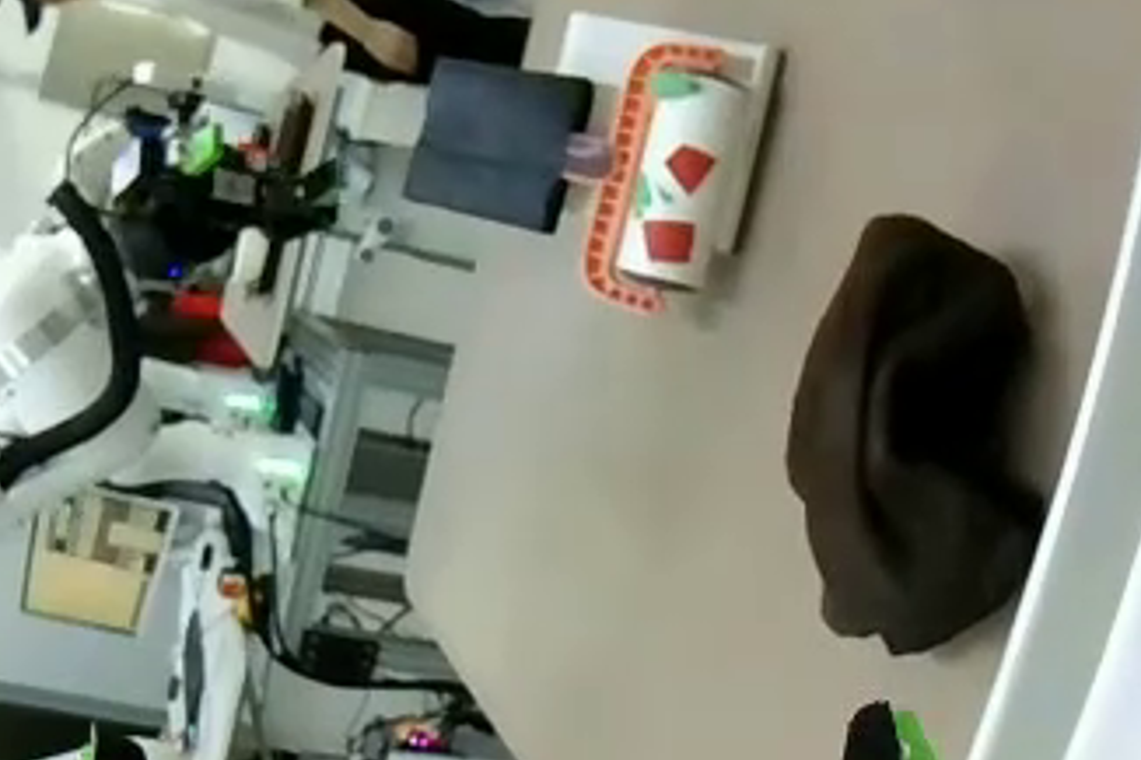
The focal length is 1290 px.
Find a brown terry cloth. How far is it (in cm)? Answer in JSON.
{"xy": [918, 520], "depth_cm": 38.4}
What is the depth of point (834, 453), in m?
0.406
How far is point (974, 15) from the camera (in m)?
0.469
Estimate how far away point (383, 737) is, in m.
2.491
